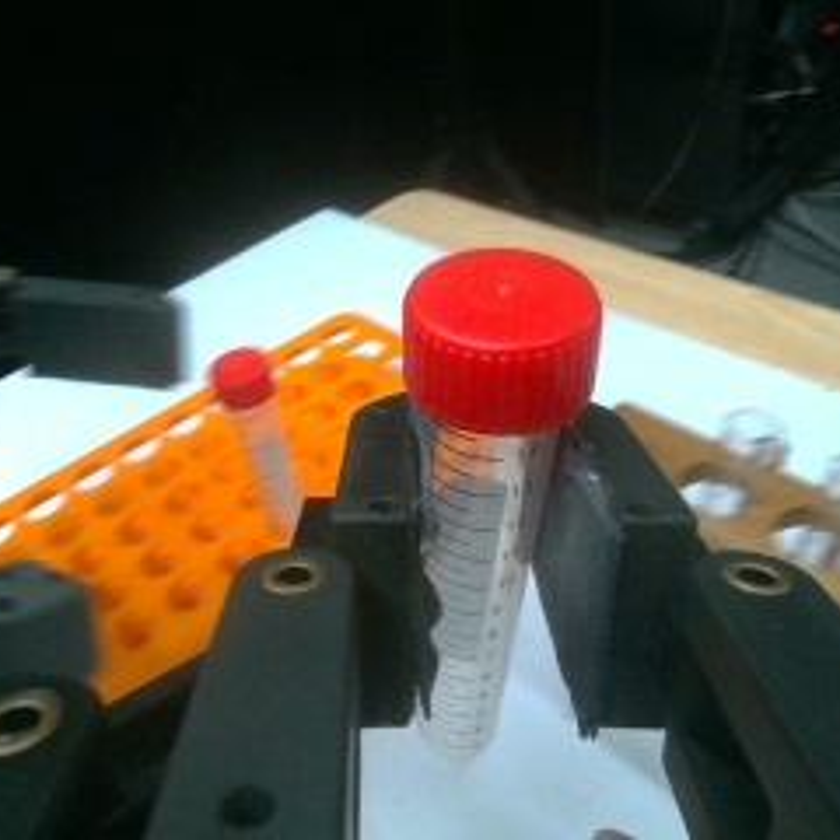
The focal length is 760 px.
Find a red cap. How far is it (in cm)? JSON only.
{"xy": [502, 330], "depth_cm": 7.5}
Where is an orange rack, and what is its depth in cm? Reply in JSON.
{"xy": [145, 516], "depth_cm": 30.4}
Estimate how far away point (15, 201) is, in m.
0.961
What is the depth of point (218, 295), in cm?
53.5
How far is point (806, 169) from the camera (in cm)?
180.5
